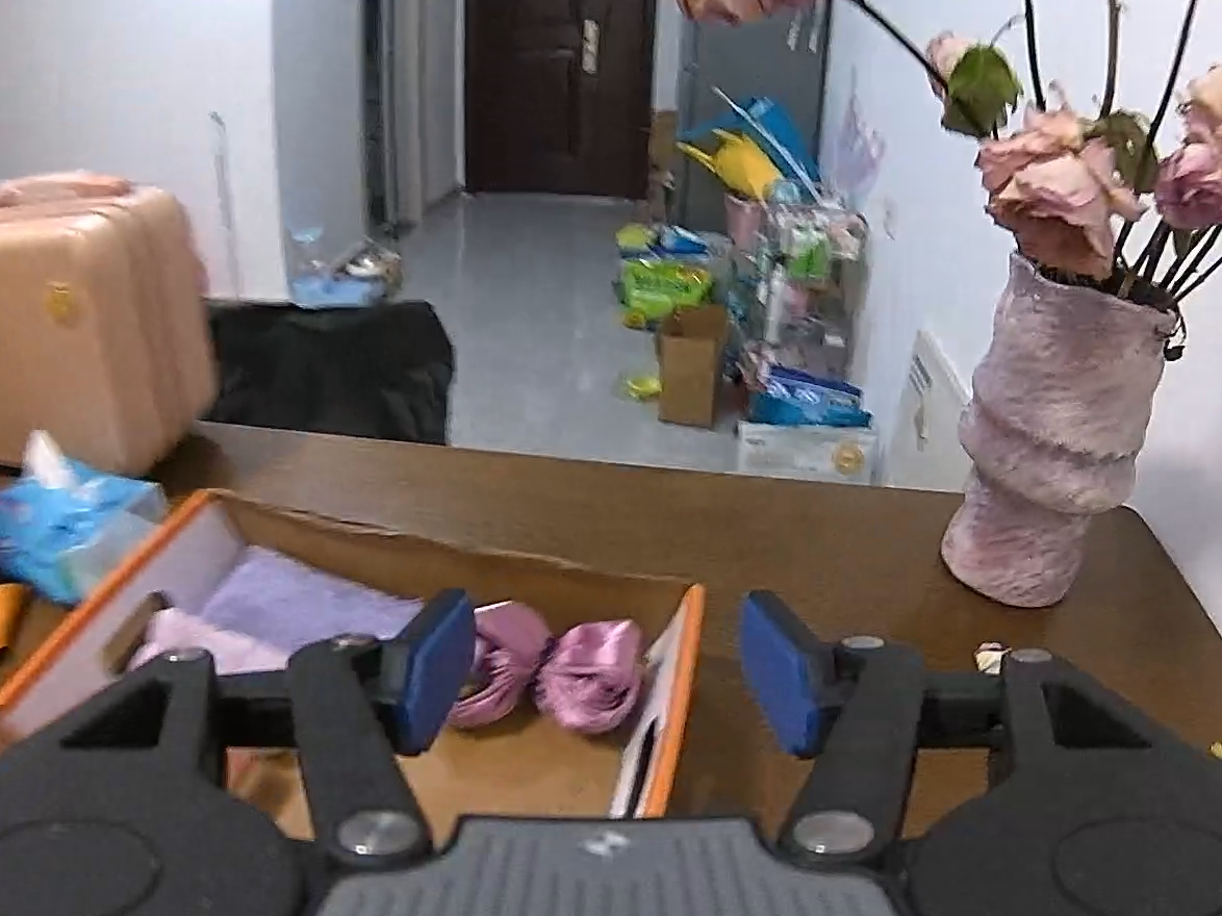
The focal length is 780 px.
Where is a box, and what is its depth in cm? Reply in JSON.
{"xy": [691, 336], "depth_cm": 218.4}
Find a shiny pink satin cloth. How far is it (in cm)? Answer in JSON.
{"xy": [587, 680], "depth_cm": 38.6}
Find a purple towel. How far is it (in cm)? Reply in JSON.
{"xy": [275, 600], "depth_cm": 42.4}
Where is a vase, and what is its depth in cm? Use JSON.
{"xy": [1067, 379], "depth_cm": 40.7}
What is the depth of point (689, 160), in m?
2.88
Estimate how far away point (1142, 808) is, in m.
0.05
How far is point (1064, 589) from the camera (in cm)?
49.0
